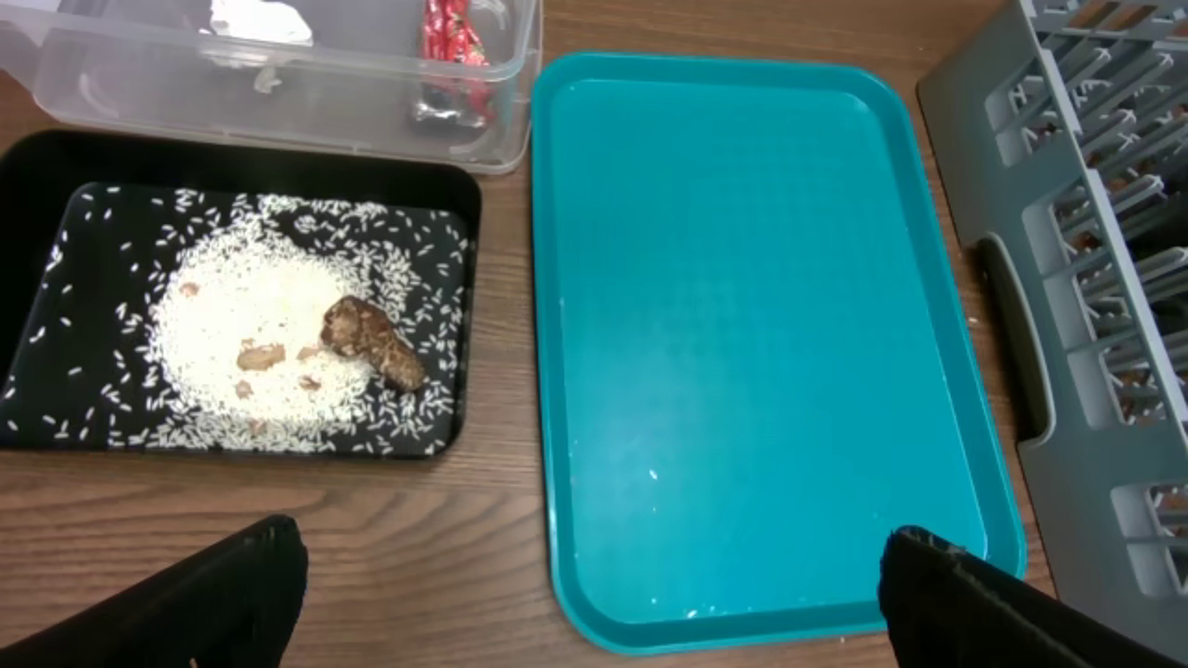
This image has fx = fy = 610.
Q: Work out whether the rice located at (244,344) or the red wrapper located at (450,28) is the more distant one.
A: The red wrapper.
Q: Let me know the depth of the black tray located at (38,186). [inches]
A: 13.8 in.
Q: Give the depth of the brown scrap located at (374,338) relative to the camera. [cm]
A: 34.5 cm.
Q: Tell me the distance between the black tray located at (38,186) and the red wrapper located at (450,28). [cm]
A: 26.8 cm.
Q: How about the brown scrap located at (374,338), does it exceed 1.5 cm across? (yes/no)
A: Yes.
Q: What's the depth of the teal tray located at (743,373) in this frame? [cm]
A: 40.3 cm.
